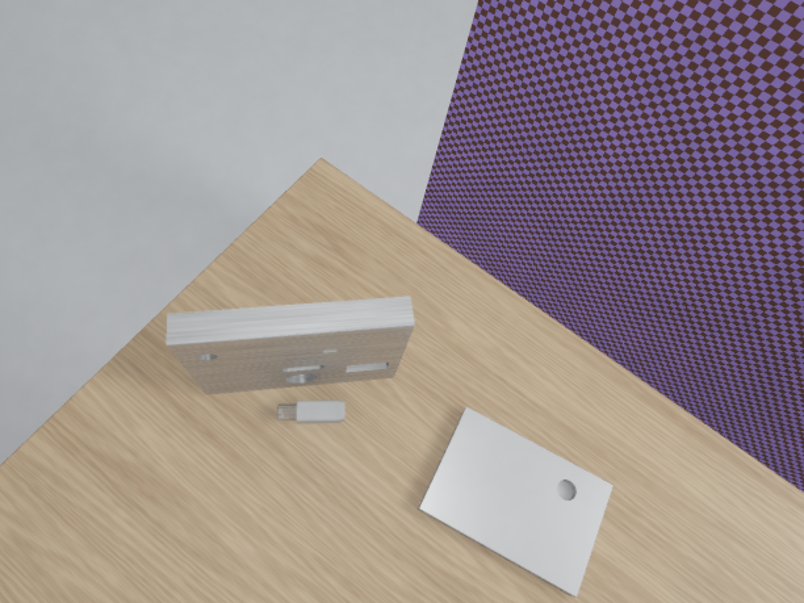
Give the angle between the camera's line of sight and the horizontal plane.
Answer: 66°
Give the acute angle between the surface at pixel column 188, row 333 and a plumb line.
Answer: 90°
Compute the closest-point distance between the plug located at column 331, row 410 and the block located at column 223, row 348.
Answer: 1.4 cm
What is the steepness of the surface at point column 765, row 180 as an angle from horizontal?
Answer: 90°
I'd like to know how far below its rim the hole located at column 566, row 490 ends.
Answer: 0.8 cm
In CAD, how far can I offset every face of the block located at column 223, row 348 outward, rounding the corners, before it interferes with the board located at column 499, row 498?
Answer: 6.3 cm
